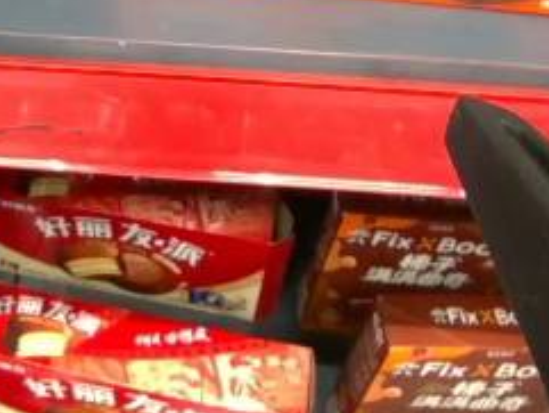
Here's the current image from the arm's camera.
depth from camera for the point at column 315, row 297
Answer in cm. 60.5 cm.
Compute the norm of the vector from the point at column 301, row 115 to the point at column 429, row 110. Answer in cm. I get 4.1 cm.
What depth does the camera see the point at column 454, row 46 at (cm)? Estimated at 26.5 cm.
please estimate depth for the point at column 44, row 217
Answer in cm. About 57.5 cm.
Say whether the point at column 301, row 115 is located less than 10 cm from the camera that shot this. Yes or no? No
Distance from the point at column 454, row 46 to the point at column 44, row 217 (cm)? Best guess: 39.8 cm.
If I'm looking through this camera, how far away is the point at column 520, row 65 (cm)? Close to 26.3 cm.
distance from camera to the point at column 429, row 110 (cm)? The camera is 26.0 cm from the point at column 429, row 110.
